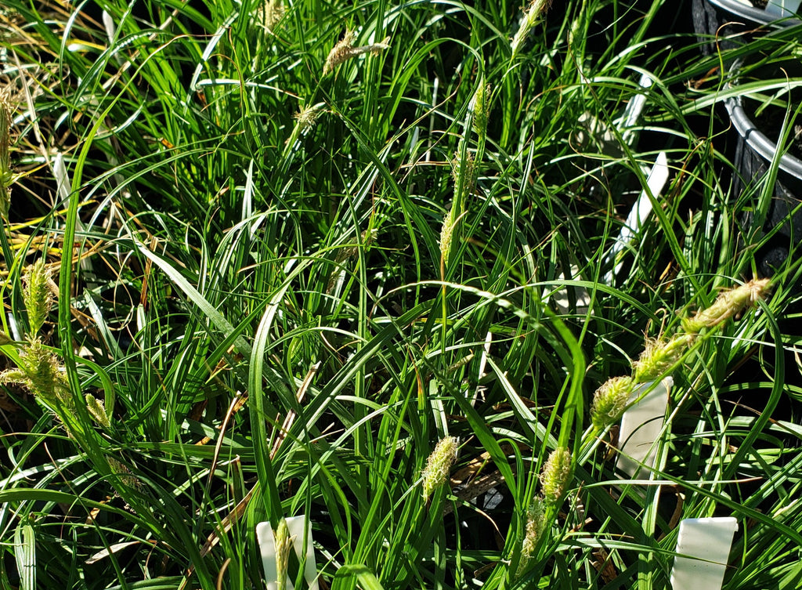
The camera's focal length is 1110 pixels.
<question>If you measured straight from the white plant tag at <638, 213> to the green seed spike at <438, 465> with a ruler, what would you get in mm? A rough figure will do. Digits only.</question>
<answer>229</answer>
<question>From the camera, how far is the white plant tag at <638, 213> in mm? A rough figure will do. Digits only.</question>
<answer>517</answer>
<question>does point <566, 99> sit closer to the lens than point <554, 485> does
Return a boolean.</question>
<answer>false</answer>
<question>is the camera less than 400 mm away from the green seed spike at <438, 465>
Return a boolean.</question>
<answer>true</answer>
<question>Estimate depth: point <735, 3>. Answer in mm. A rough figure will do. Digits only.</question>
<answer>620</answer>
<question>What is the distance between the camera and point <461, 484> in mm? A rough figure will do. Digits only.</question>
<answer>480</answer>
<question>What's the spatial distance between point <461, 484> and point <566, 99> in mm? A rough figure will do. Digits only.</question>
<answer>242</answer>
